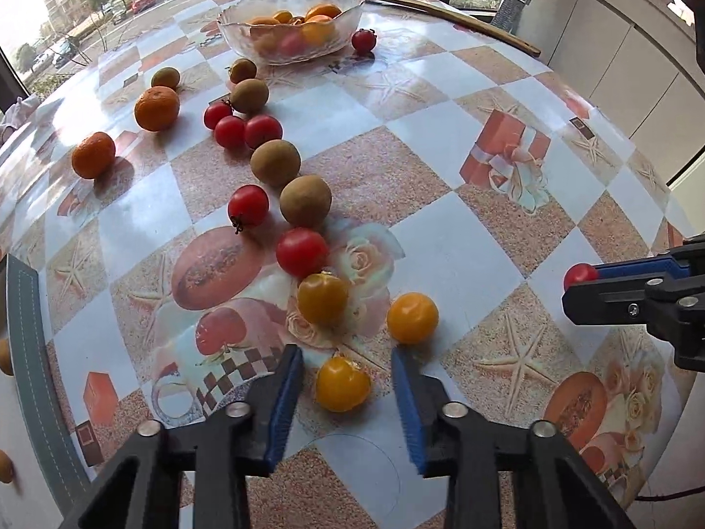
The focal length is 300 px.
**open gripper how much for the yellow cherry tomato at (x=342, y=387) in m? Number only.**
0.021

